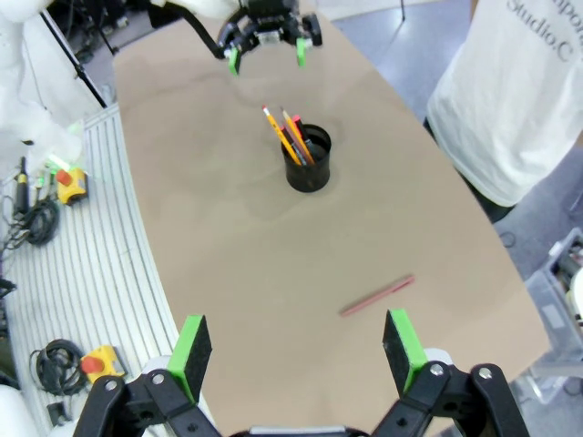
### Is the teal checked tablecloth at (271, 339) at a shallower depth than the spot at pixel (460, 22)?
No teal checked tablecloth in view

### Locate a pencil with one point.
(278, 132)

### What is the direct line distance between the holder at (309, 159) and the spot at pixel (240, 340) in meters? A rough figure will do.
About 0.33 metres

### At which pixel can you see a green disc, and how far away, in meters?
Not visible

